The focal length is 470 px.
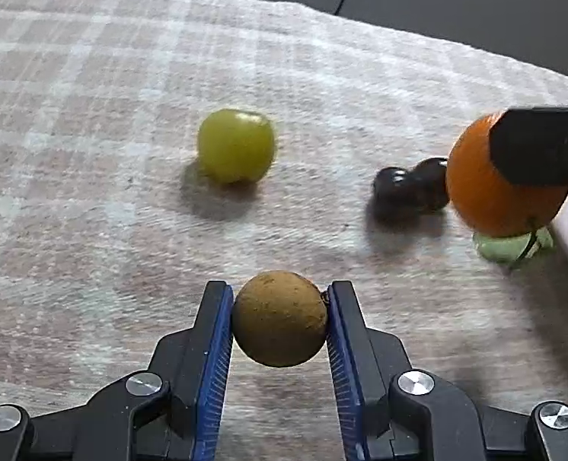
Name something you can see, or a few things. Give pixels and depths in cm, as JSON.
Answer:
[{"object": "small round brown fruit", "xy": [279, 318], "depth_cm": 10.9}]

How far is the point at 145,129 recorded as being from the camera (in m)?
0.207

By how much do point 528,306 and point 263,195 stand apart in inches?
5.11

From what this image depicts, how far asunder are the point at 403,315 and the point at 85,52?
0.214 m

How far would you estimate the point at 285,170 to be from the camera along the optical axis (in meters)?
0.212

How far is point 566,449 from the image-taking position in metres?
0.061

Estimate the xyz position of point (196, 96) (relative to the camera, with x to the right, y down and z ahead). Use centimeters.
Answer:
(-4.5, -6.8, 23.0)

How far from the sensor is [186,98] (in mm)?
227

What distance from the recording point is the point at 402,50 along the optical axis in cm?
31.1

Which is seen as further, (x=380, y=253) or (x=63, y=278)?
(x=380, y=253)

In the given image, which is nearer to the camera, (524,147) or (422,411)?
(422,411)

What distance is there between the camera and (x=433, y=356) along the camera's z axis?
0.165 meters

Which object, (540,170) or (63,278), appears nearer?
(540,170)

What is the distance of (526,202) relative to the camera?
0.110m

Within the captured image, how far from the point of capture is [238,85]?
0.242 m

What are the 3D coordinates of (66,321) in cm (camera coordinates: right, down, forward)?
(-7.2, 3.2, 14.3)

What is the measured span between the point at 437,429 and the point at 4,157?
0.193 meters

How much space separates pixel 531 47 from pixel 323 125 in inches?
23.73
